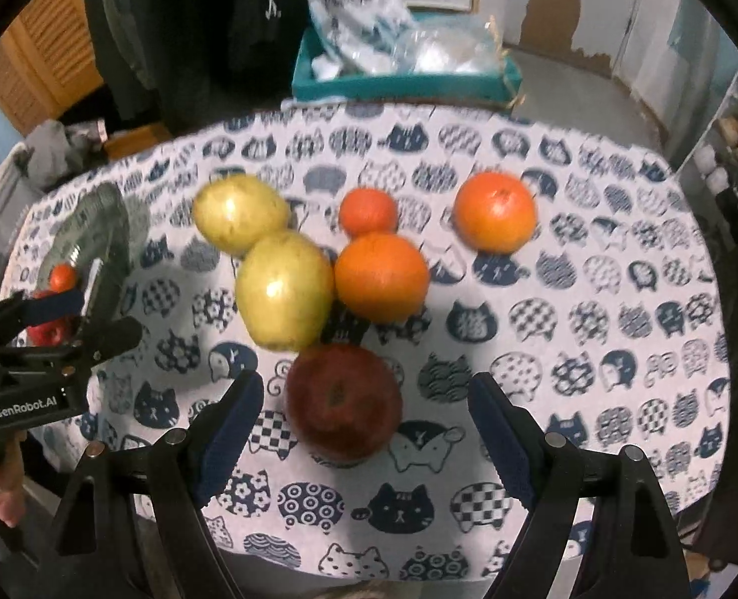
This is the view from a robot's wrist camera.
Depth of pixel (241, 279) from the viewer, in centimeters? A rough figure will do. Approximately 18 centimeters.
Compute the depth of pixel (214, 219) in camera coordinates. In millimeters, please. Approximately 192 millimeters.
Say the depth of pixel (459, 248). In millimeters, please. Approximately 239 millimeters.
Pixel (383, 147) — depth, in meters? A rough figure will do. Approximately 0.27 meters.
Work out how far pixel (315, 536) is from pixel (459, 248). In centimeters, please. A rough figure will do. Approximately 23 centimeters.
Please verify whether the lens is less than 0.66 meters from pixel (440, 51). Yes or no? Yes.
